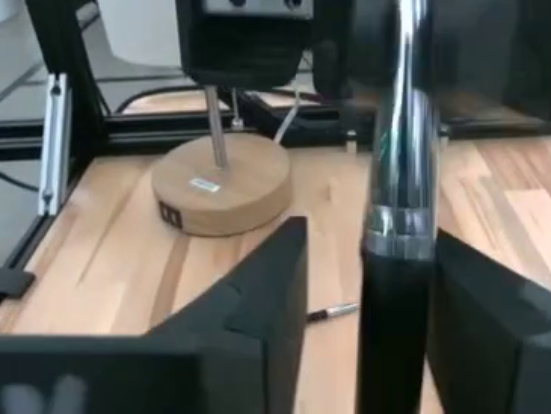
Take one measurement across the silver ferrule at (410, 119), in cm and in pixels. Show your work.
True size ≈ 1.1 cm
Opposite edges: (376, 116), (438, 122)
Apparent size = √((438 − 376)² + (122 − 116)²) = 62 px
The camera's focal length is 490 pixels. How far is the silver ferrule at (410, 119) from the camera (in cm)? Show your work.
Distance from the camera = focal length × true size ÷ apparent size = 490 × 1.1 ÷ 62 = 8.7 cm
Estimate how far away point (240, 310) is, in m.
0.064
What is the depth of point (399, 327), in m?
0.082
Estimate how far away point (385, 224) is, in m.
0.082
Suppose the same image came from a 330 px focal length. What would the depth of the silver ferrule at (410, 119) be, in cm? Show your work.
Distance from the camera = focal length × true size ÷ apparent size = 330 × 1.1 ÷ 62 = 5.9 cm
